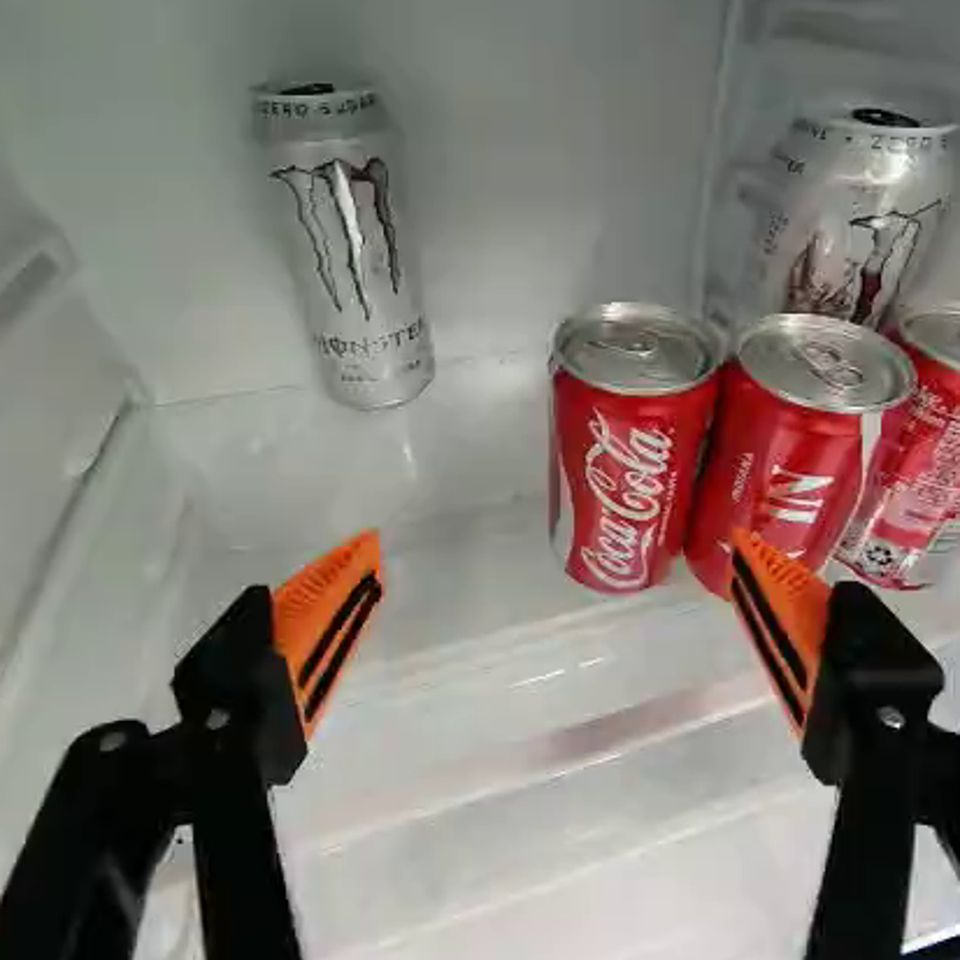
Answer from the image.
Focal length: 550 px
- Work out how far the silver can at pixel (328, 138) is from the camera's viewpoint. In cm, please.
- 23.1 centimetres
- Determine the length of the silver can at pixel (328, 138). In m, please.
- 0.158 metres
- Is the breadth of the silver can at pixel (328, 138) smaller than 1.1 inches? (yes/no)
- no
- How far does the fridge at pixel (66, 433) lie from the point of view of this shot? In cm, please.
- 26.3 centimetres
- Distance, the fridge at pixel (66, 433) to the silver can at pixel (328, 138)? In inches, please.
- 7.5 inches
